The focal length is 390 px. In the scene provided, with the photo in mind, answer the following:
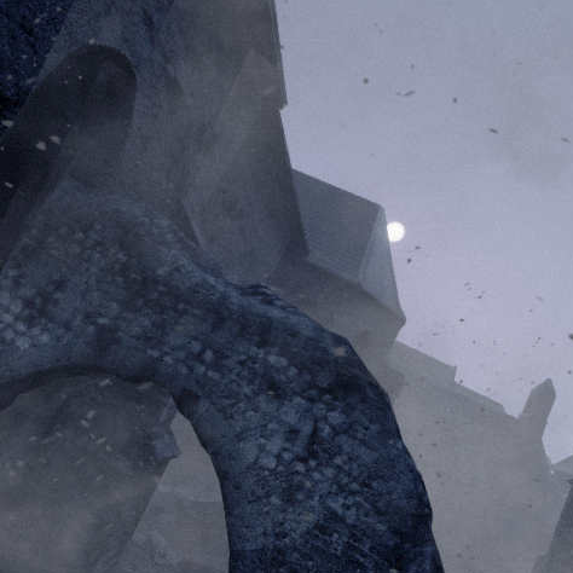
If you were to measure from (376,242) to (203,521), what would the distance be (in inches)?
484

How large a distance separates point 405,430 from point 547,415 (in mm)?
12622

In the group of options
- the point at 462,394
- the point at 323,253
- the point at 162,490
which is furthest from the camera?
the point at 462,394

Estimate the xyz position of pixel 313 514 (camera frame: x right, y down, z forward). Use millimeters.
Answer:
(182, 1521, 2455)

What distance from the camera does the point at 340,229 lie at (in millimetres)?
15962

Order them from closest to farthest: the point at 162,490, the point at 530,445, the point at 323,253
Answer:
the point at 162,490
the point at 323,253
the point at 530,445

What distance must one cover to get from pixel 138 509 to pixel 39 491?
1.13m

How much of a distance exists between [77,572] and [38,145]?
14.4ft

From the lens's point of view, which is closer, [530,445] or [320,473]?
[320,473]

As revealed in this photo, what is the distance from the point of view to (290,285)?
14102 millimetres

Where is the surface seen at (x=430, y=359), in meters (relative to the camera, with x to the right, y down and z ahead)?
(16.85, 8.63, 44.33)

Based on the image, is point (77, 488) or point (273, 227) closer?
point (77, 488)

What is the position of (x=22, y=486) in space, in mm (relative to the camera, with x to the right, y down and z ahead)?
(-3087, 2347, 4372)

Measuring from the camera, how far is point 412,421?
2709cm

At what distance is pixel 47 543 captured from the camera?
416cm

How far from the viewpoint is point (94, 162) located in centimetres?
399

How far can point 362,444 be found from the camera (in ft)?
8.38

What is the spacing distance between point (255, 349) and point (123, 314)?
1225mm

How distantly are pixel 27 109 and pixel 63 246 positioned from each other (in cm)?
112

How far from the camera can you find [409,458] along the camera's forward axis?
256cm

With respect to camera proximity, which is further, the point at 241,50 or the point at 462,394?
the point at 462,394

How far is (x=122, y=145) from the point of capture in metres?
3.96

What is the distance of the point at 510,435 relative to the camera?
1118 inches
